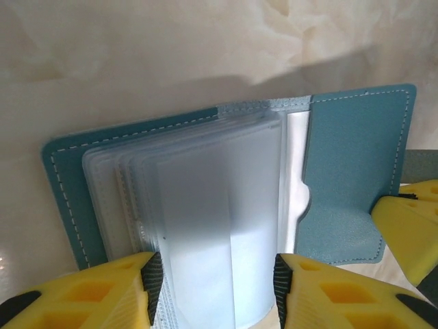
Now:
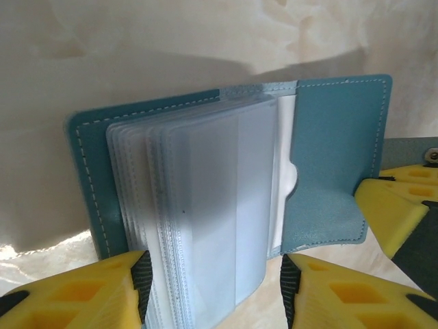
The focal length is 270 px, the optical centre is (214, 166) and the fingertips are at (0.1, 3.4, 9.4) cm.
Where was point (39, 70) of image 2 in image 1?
[11, 96]
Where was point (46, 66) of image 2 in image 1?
[19, 90]
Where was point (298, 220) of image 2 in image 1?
[310, 241]
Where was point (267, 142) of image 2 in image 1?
[269, 165]
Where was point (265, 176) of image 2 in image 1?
[269, 201]
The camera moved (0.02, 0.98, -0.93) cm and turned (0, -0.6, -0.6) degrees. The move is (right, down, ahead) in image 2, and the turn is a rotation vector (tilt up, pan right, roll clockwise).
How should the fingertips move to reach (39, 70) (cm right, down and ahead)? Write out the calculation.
In image 1: (11, 96)
Lens distortion: small
Corrected for the turn = (11, 96) rotated by (0, 0.6, 0.6) degrees = (16, 94)
Parallax in y = 94 - 70 = 24 px
Pixels from centre = 94 - 166 = -72 px
Depth = (focal length * move down - pixels from centre * move ahead) / parallax = (270 * 0.98 - (-72) * (-0.93)) / 24 = (264.6 - 66.96) / 24 = 197.64 / 24 = 8.2 cm
Right of the camera = (x - centre x) * depth / focal length = (39 - 214) * 8.2 / 270 = -5.3 cm
Down from the camera = (y - centre y) * depth / focal length = (70 - 166) * 8.2 / 270 = -2.9 cm
From the fingertips = (right, down, depth) - fingertips = (-5.3, -2.9, 8.2) - (0.1, 3.4, 9.4) = (-5.4, -6.3, -1.2) cm
Between the fingers? no
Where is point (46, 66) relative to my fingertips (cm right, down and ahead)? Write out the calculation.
In image 1: (19, 90)
Lens distortion: small
Corrected for the turn = (19, 90) rotated by (0, 0.6, 0.6) degrees = (24, 89)
Parallax in y = 89 - 66 = 23 px
Pixels from centre = 89 - 166 = -77 px
Depth = (focal length * move down - pixels from centre * move ahead) / parallax = (270 * 0.98 - (-77) * (-0.93)) / 23 = (264.6 - 71.61) / 23 = 192.99 / 23 = 8.4 cm
Right of the camera = (x - centre x) * depth / focal length = (46 - 214) * 8.4 / 270 = -5.2 cm
Down from the camera = (y - centre y) * depth / focal length = (66 - 166) * 8.4 / 270 = -3.1 cm
From the fingertips = (right, down, depth) - fingertips = (-5.2, -3.1, 8.4) - (0.1, 3.4, 9.4) = (-5.3, -6.5, -1.0) cm
Between the fingers? no
